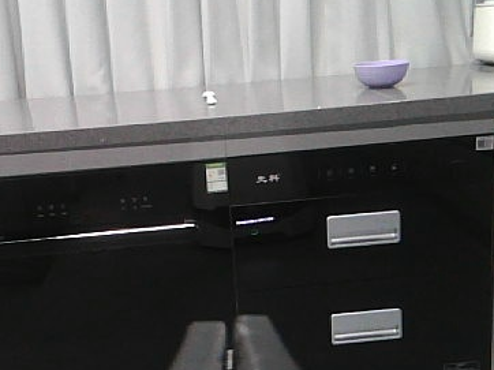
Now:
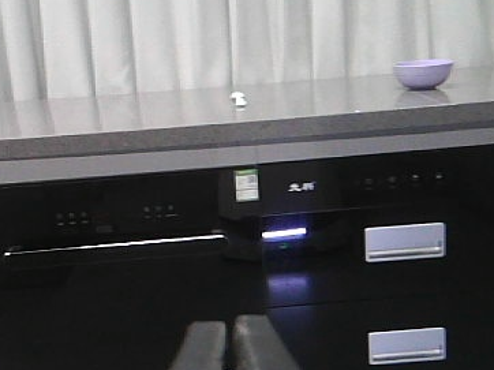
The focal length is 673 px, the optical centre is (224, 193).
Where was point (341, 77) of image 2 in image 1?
[307, 76]
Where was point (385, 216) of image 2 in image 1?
[345, 205]
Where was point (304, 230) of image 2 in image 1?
[272, 218]
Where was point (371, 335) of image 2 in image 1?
[334, 316]
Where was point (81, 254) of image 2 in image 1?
[60, 244]
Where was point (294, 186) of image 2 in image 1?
[260, 178]
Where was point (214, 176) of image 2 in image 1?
[187, 169]
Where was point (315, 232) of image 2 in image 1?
[282, 220]
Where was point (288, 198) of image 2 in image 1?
[256, 189]
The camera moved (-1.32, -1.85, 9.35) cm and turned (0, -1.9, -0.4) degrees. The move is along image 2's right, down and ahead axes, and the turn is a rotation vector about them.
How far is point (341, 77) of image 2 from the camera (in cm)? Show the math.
Same point in image 1: (307, 76)
Lens distortion: small
Without the rotation = (307, 76) rotated by (0, 1.9, 0.4) degrees = (331, 76)
Parallax in x = 331 - 341 = -10 px
Pixels from centre = 331 - 224 = 107 px
Depth = (focal length × move right - pixels from centre × move ahead) / parallax = (673 × (-1.32) - 107 × 9.35) / (-10) = (-888.36 - 1000.45) / (-10) = -1888.81 / (-10) = 188.9 cm
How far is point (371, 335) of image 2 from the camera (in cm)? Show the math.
Same point in image 1: (334, 316)
Lens distortion: small
Without the rotation = (334, 316) rotated by (0, 1.9, 0.4) degrees = (356, 318)
Parallax in y = 318 - 335 = -17 px
Pixels from centre = 318 - 193 = 125 px
Depth = (focal length × move down - pixels from centre × move ahead) / parallax = (673 × (-1.85) - 125 × 9.35) / (-17) = (-1245.05 - 1168.75) / (-17) = -2413.8 / (-17) = 142.0 cm
